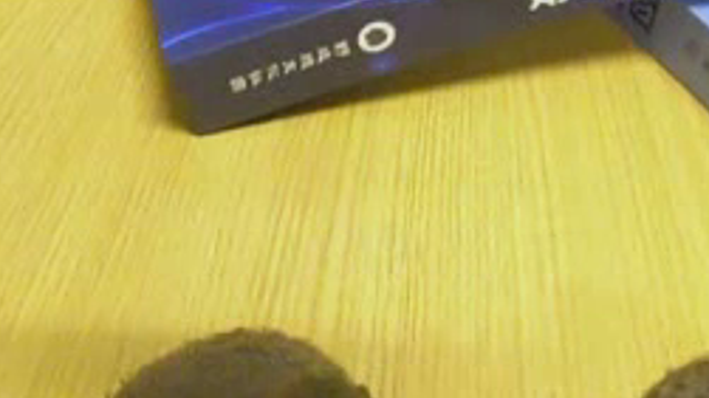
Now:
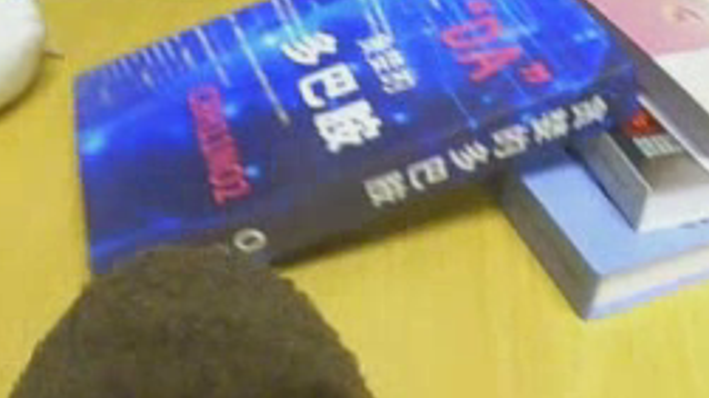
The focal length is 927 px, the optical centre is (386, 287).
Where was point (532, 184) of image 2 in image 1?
[701, 15]
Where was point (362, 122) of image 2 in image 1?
out of view
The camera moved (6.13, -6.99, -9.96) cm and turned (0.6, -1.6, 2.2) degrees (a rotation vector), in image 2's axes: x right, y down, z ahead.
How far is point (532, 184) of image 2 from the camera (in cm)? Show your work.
Match in image 1: (701, 15)
Lens distortion: too large to triangulate
Depth ≈ 44.6 cm
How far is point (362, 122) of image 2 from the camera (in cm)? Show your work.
Match in image 1: out of view, so can't triangulate
Depth ≈ 41.5 cm
